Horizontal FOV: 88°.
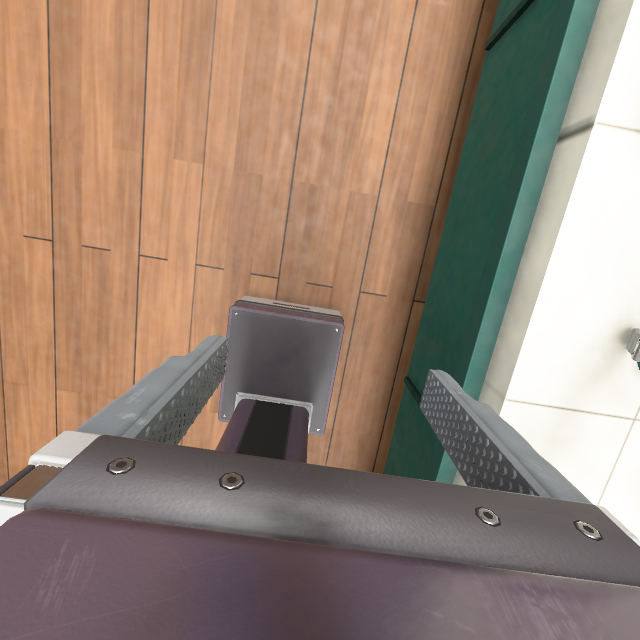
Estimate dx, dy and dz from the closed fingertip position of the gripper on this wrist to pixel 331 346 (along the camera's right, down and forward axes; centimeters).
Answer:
(3.6, 6.1, 94.4)

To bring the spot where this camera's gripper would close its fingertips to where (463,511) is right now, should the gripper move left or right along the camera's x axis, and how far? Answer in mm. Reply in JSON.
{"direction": "right", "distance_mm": 25}

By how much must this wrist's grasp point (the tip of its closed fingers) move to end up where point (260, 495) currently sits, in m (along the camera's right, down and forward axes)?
(-0.015, 0.003, -0.123)

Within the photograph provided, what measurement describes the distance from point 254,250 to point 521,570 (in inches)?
51.35

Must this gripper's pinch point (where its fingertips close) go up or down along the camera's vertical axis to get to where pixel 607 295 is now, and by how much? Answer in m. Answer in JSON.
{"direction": "up", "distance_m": 0.061}

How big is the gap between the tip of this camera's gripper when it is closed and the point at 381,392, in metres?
1.308

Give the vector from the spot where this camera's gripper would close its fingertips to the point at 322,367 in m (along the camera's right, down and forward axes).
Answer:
(0.005, 0.135, 0.962)

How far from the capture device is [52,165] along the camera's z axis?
121.1 cm

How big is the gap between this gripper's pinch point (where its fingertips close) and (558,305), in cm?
39.3

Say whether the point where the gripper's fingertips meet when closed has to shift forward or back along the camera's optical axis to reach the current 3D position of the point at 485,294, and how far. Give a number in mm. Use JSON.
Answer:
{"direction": "forward", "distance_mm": 312}

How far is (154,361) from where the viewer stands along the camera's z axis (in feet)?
4.565

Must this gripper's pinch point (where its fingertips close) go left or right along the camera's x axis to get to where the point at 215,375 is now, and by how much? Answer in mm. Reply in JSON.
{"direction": "left", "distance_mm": 55}

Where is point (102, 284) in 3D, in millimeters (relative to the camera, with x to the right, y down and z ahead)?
(-866, -141, 1314)

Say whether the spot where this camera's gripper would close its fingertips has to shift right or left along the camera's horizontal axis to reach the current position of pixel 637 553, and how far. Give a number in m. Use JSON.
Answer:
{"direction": "right", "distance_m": 0.056}

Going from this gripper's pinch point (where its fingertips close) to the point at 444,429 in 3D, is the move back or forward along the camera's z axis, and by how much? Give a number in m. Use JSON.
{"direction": "back", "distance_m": 0.031}

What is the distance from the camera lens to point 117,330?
135.9 centimetres

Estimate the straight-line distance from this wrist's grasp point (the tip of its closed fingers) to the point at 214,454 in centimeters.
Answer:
11.7

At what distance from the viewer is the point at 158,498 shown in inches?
2.21

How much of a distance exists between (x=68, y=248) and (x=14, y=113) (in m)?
0.480

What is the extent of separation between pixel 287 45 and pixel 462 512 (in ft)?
4.759
